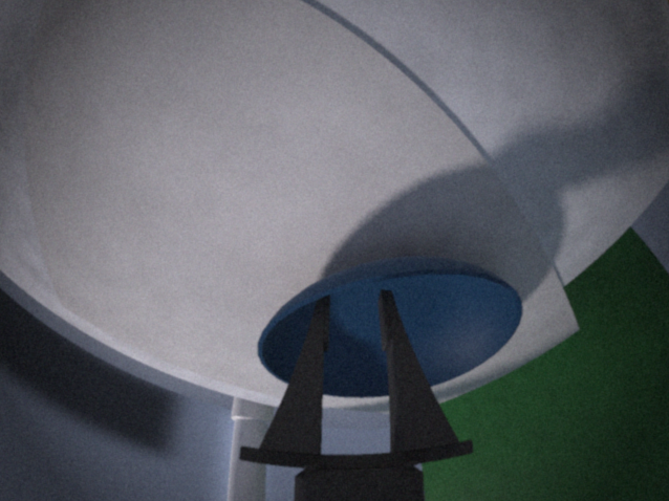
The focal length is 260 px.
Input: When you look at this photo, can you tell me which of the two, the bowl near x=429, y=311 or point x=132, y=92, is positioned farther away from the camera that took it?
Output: bowl near x=429, y=311
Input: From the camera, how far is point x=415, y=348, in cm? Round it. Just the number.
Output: 22
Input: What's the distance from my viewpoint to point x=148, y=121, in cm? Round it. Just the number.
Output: 9
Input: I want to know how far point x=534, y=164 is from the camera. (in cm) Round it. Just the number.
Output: 11
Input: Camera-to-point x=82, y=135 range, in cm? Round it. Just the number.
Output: 9
